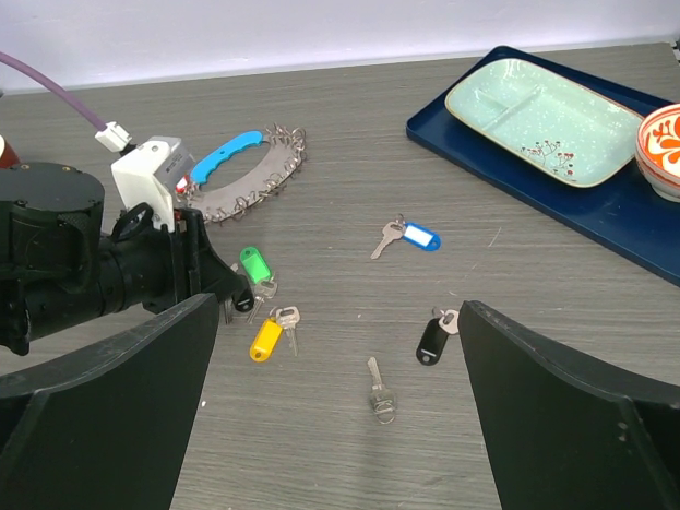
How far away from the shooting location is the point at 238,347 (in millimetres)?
434

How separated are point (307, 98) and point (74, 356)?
1.938ft

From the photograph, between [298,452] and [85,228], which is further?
[298,452]

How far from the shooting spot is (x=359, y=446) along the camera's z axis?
36.5cm

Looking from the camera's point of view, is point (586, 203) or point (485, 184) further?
point (485, 184)

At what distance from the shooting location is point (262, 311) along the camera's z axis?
1.480 ft

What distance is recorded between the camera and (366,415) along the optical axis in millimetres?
377

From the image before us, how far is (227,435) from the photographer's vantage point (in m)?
0.389

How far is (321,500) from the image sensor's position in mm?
348

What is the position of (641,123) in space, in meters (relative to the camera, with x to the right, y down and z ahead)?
(0.299, -0.130, 0.418)

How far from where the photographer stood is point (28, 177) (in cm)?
26.0

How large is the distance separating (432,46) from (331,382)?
518 millimetres

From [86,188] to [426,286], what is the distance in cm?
30.6

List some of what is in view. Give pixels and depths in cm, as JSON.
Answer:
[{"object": "blue strap", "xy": [227, 157], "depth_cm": 58.5}, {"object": "blue-tagged key", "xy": [413, 236], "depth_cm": 46.4}, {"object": "plain silver key", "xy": [380, 394], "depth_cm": 38.1}, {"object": "yellow-tagged key", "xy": [265, 337], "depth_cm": 43.0}]

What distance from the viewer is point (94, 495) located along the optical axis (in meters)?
0.080

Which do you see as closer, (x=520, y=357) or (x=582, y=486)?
(x=582, y=486)

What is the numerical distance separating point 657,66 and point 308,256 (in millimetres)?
509

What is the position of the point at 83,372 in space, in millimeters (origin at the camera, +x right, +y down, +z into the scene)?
(-48, 22, 80)
